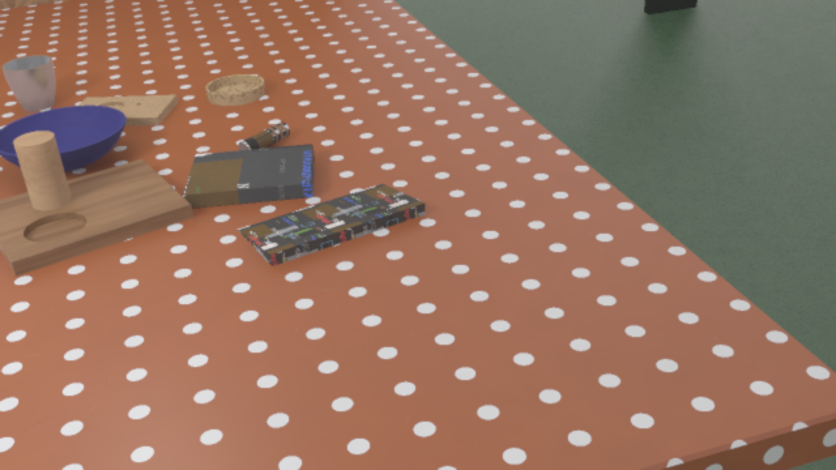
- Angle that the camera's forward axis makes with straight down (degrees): 61
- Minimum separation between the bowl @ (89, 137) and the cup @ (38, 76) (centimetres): 8.3
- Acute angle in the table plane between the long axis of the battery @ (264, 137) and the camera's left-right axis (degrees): 54
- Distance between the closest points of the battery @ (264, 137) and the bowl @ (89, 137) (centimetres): 10.0
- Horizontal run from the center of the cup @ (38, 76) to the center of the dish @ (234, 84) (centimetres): 20.2
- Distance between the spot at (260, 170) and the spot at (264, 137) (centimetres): 7.0
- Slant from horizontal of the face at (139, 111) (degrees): 1
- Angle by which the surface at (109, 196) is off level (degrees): 0
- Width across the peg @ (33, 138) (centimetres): 2.9
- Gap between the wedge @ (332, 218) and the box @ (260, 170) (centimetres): 1.2
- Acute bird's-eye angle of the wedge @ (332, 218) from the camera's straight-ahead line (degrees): 61
